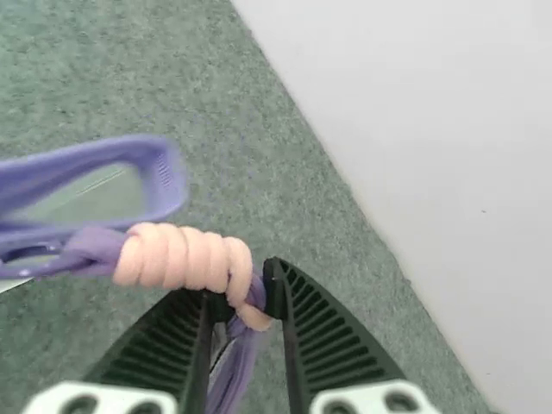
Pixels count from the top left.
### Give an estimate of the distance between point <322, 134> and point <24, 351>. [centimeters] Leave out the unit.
34.5

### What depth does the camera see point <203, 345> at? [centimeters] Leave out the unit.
9.0

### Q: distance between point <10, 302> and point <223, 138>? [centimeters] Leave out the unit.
22.0

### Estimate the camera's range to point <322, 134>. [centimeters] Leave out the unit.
45.6

